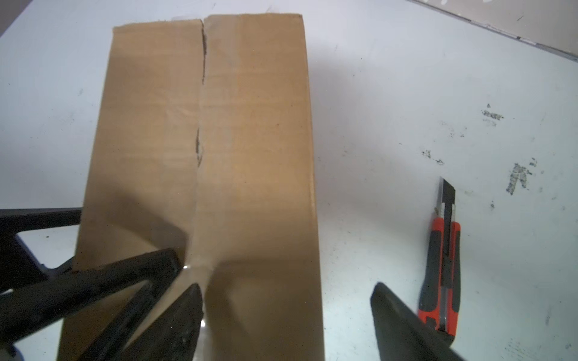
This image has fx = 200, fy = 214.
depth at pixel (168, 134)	4.7 in.
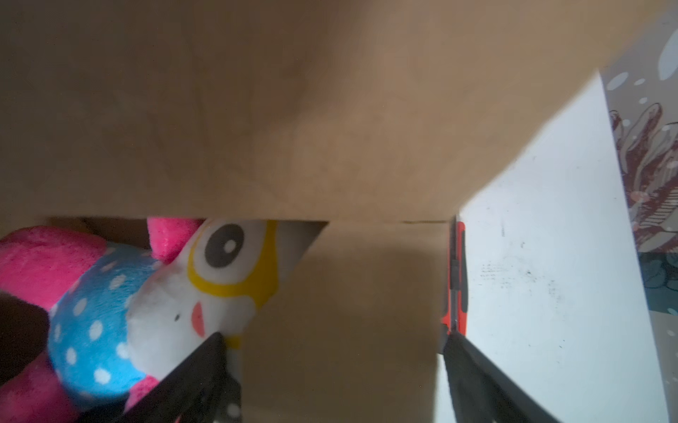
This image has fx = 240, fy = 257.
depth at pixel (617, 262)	13.2 in.
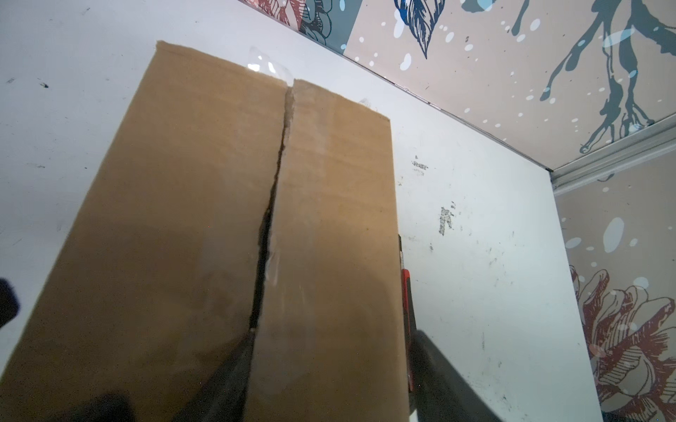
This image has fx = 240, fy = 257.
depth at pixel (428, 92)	18.9 in.
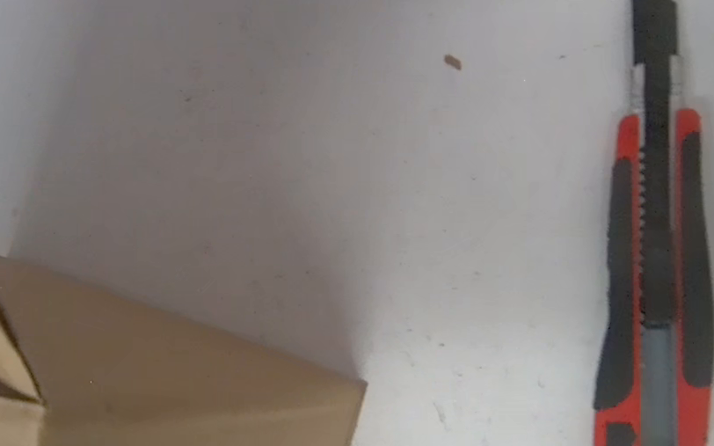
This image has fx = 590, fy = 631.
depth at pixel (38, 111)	14.7 in.
